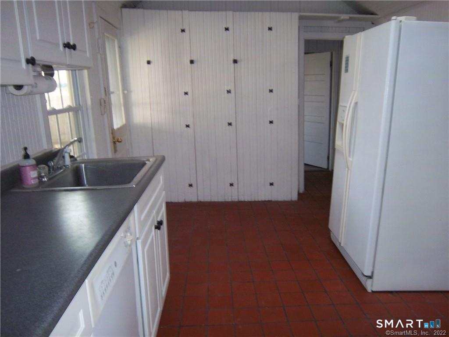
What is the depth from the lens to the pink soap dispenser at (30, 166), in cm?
174.4
